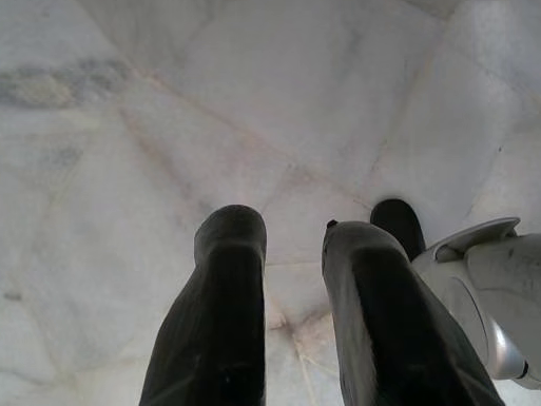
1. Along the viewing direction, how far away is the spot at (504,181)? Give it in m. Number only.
0.601
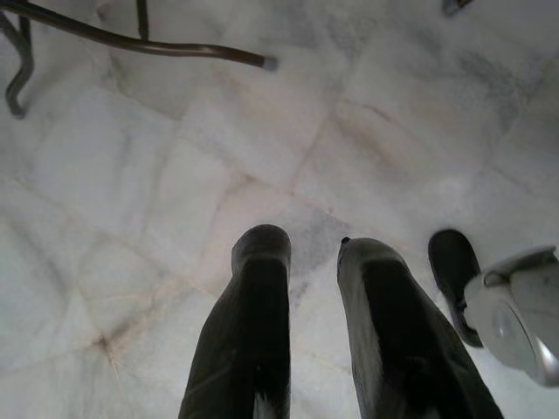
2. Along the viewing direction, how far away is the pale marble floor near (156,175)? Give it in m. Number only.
0.722
